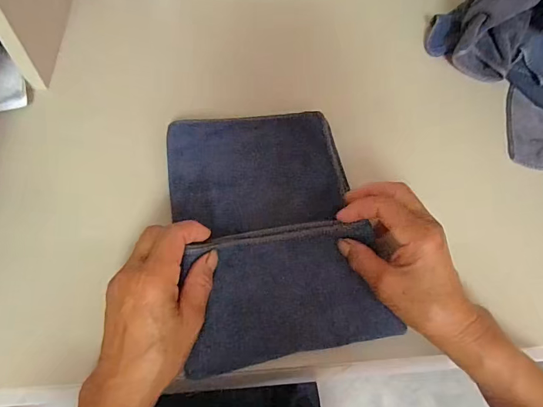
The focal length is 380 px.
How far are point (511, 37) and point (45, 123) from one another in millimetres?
918

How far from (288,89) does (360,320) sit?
0.643 meters

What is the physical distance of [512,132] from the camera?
440 millimetres

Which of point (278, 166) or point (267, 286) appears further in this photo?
point (278, 166)

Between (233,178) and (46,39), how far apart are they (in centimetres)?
26.7

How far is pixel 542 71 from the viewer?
0.458 meters

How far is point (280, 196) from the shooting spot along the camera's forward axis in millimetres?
371

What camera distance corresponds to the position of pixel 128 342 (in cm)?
25.3

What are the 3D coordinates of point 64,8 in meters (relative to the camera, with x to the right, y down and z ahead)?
(-0.257, -0.242, 0.477)

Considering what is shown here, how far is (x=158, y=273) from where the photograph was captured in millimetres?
264

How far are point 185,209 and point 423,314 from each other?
0.711ft

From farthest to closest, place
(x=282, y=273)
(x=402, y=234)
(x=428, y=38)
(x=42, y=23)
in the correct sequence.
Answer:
(x=428, y=38), (x=42, y=23), (x=282, y=273), (x=402, y=234)

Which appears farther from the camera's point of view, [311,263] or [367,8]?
[367,8]

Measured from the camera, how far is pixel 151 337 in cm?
25.2

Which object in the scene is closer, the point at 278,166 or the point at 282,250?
the point at 282,250

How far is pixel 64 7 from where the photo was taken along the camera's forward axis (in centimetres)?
47.7

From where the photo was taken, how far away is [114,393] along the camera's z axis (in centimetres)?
24.7

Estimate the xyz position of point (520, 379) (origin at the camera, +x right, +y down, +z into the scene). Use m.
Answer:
(0.175, 0.123, 0.270)

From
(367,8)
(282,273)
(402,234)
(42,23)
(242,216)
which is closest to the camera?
(402,234)

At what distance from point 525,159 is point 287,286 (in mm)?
308

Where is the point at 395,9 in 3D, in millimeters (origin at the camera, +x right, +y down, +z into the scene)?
(248, -387, 767)

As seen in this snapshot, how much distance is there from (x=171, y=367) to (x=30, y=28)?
14.27 inches

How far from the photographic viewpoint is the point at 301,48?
815 mm
